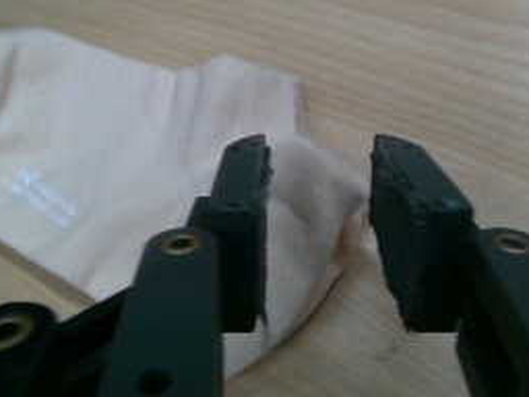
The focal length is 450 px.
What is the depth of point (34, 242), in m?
0.152
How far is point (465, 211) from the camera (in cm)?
7.2
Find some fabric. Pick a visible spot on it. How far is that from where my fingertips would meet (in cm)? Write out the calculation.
Where the fingertips would meet: pixel (319, 174), depth ≈ 11.2 cm
Fabric: pixel (65, 139), depth ≈ 17.4 cm
Forward = object depth - fingertip depth = 17.4 - 11.2 = 6.2 cm
Right of the fingertips ≈ -9.4 cm
Down from the fingertips ≈ -1.0 cm
Distance = √(forward² + right² + down²) = √(6.2² + (-9.4)² + (-1.0)²) = 11.3 cm
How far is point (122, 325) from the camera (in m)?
0.053
